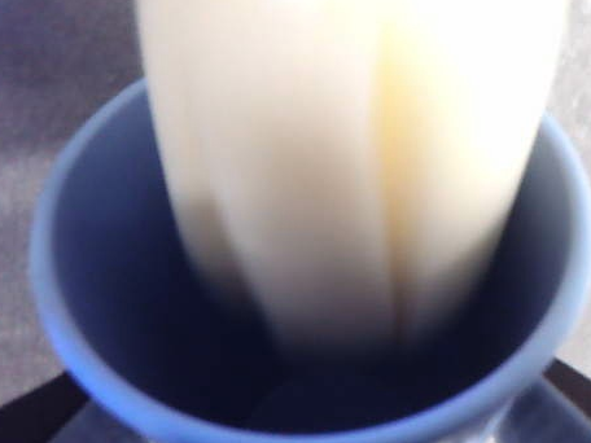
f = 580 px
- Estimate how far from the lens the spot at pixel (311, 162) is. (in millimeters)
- ~87 mm
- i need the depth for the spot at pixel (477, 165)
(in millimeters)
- ~92 mm
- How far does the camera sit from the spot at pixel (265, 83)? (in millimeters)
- ~84 mm
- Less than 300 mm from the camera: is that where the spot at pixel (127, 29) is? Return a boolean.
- true
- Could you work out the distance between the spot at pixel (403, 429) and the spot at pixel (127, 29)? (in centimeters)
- ~11.0 cm
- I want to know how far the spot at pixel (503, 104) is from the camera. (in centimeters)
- ~9.1 cm
